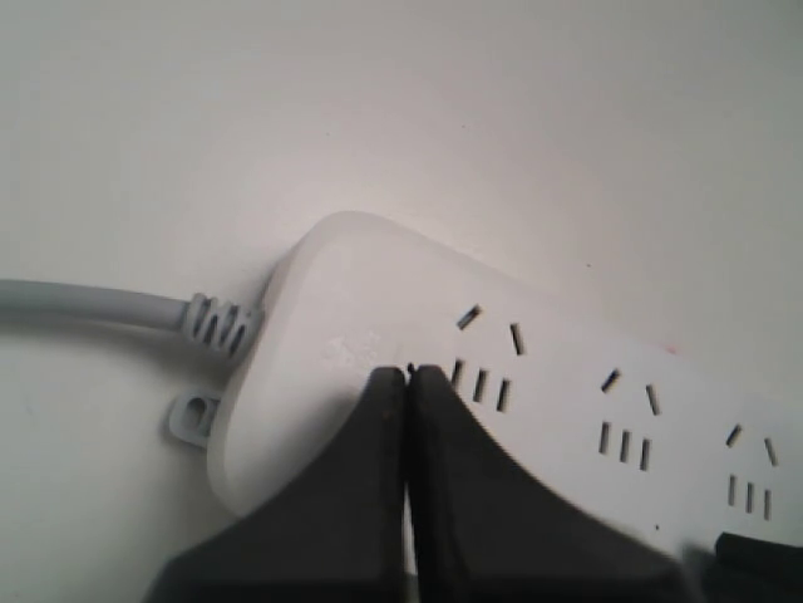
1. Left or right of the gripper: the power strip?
Should be right.
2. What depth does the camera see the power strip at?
Approximately 16.1 centimetres.
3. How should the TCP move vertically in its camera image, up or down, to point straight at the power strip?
Move down in the image.
